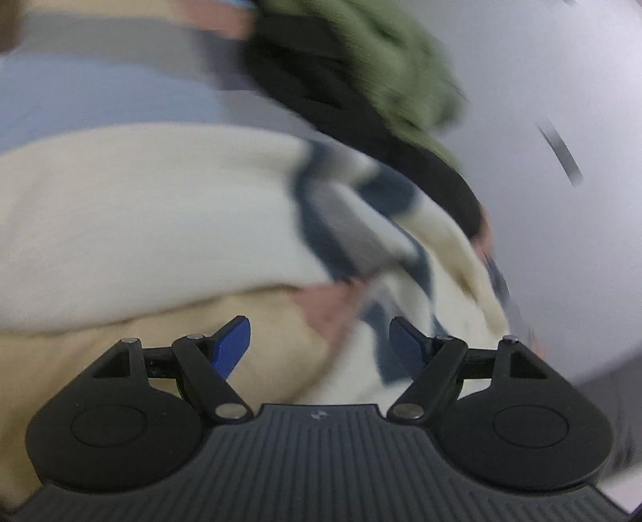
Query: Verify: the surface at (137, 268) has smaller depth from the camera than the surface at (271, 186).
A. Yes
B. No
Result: A.
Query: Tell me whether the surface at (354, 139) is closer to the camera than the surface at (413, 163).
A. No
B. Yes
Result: B.
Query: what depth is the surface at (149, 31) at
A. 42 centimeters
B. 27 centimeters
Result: B.
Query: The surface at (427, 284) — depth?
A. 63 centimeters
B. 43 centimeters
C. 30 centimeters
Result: C.
